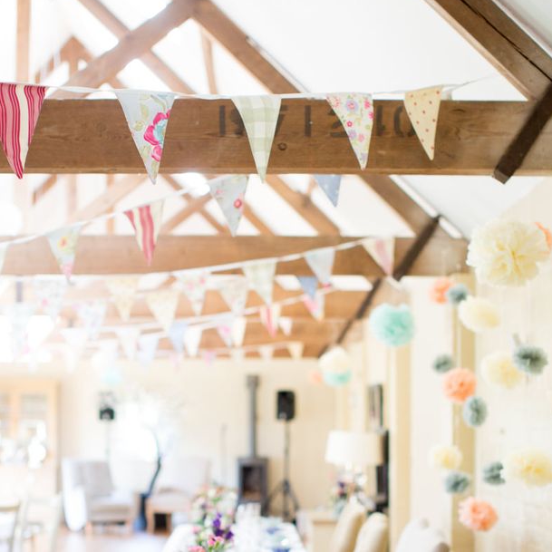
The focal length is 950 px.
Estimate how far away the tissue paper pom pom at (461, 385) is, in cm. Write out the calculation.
Opposite edges: (459, 367), (459, 403)
True size ≈ 19.7 cm
Apparent size = 403 - 367 = 36 px
Distance = focal length · true size / apparent size = 950 · 19.7 / 36 = 519.9 cm
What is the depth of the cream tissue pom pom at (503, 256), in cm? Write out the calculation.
Opposite edges: (467, 253), (550, 253)
True size ≈ 35.2 cm
Apparent size = 550 - 467 = 83 px
Distance = focal length · true size / apparent size = 950 · 35.2 / 83 = 402.9 cm
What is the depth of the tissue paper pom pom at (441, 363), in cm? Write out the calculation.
Opposite edges: (431, 364), (454, 364)
True size ≈ 13.2 cm
Apparent size = 454 - 431 = 23 px
Distance = focal length · true size / apparent size = 950 · 13.2 / 23 = 545.2 cm
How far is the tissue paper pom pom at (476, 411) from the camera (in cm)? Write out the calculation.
Opposite edges: (474, 395), (474, 427)
True size ≈ 17.0 cm
Apparent size = 427 - 395 = 32 px
Distance = focal length · true size / apparent size = 950 · 17.0 / 32 = 504.7 cm
